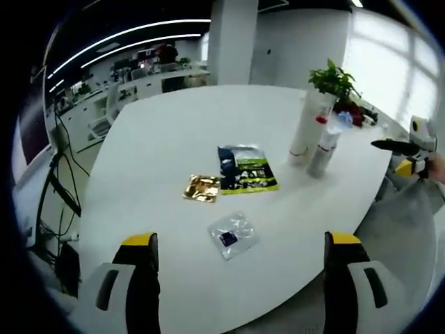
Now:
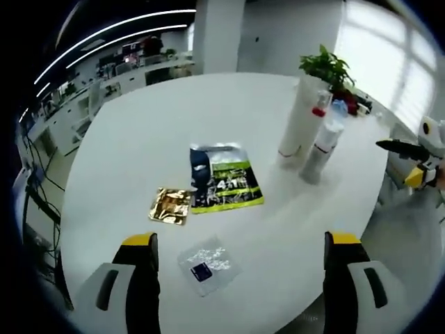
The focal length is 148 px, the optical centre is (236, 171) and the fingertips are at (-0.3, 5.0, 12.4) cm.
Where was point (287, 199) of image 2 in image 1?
[297, 188]
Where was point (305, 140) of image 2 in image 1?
[311, 143]
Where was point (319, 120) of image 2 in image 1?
[322, 126]
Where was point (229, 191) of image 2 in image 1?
[251, 179]
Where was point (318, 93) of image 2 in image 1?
[321, 105]
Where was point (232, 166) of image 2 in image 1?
[252, 161]
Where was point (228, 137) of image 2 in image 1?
[247, 139]
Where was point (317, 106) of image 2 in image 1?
[320, 114]
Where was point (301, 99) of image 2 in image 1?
[307, 109]
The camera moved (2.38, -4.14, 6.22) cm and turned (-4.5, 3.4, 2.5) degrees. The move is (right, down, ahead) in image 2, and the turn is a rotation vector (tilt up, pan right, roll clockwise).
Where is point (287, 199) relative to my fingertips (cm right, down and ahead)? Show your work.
Same point in image 1: (297, 188)
Lens distortion: small
With the camera's turn undone = (297, 188) rotated by (4.5, -3.4, -2.5) degrees = (287, 174)
Parallax in y = 174 - 199 = -25 px
Pixels from centre = 174 - 171 = 3 px
Depth = (focal length * move down - pixels from centre * move ahead) / parallax = (148 * (-4.14) - 3 * 6.22) / (-25) = (-612.72 - 18.66) / (-25) = -631.38 / (-25) = 25.3 cm
Right of the camera: about 9.2 cm
Down from the camera: about 5.0 cm
From the fingertips = (right, down, depth) - fingertips = (9.2, 5.0, 25.3) - (-0.3, 5.0, 12.4) = (9.5, 0.0, 12.9) cm
Between the fingers? no
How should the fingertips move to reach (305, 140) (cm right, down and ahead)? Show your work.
Same point in image 1: (311, 143)
Lens distortion: too large to triangulate
Depth: about 27.0 cm
Right of the camera: about 13.9 cm
Down from the camera: about -6.2 cm
From the fingertips = (right, down, depth) - fingertips = (13.9, -6.2, 27.0) - (-0.3, 5.0, 12.4) = (14.2, -11.2, 14.6) cm
Between the fingers? no
